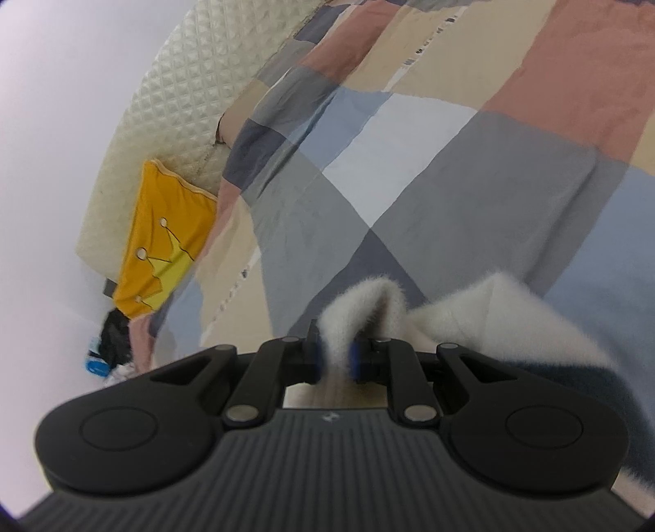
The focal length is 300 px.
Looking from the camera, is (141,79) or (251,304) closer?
(251,304)

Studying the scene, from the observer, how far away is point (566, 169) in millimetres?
159

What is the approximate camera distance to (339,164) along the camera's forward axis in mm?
420

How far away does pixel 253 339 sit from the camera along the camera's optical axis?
378 mm

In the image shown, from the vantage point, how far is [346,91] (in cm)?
54.9

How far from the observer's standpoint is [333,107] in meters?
0.559

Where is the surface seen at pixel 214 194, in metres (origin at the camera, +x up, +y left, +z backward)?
(0.202, 0.415, -1.005)

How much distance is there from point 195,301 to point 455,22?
31.74 inches

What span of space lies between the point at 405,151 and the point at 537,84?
6.54 inches

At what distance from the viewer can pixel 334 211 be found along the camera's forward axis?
368 millimetres

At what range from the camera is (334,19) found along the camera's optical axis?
0.670 meters

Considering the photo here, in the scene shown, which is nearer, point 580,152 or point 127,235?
point 580,152

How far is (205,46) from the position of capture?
30.07 inches

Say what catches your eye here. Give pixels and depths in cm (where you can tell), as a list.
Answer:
- fluffy white sweater [471,327]
- quilted cream headboard [172,94]: 82.3 cm

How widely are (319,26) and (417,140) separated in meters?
0.672

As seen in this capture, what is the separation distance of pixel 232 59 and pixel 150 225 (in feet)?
2.033

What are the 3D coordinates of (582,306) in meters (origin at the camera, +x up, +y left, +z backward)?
(-0.029, -0.135, -0.121)

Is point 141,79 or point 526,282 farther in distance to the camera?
point 141,79
